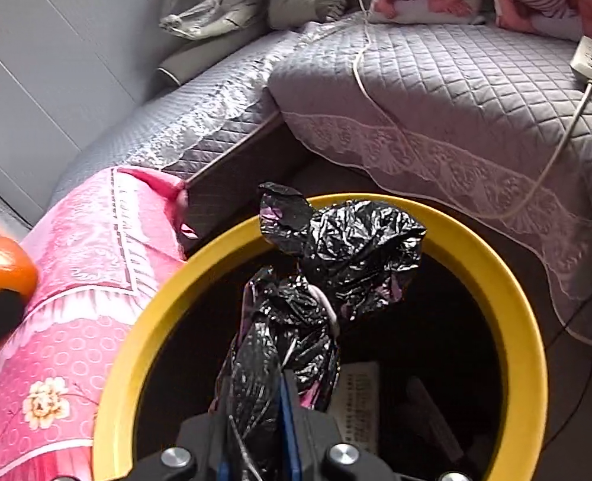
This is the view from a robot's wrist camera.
The spot at (251, 107) and the spot at (491, 39): which of them is farther from the lens? -> The spot at (251, 107)
How far is the spot at (68, 140) to the spot at (228, 203)? -> Around 1.150 m
Which would the camera see as farther away: the spot at (457, 130) or the spot at (68, 140)? -> The spot at (68, 140)
Need depth of the spot at (188, 32) from the camera. -> Around 1.492 m
the spot at (84, 426) further than 0.43 m from cam -> No
Estimate the real-world distance between the spot at (251, 107) and the spot at (84, 426). -> Around 1.013 m
dist the spot at (188, 32) to the spot at (491, 39)? -> Around 1.387 m
